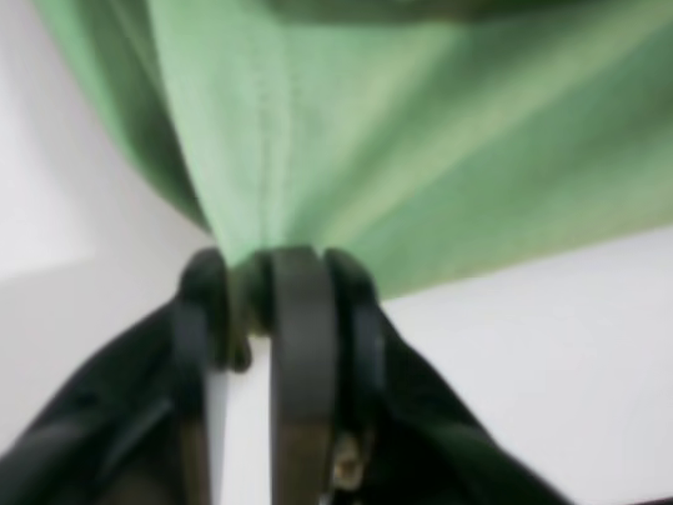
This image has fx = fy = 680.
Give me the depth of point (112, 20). 10.3 centimeters.
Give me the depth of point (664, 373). 12.7 centimeters.
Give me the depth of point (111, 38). 10.4 centimeters.
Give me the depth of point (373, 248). 11.3 centimeters.
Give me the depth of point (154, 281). 12.2 centimeters.
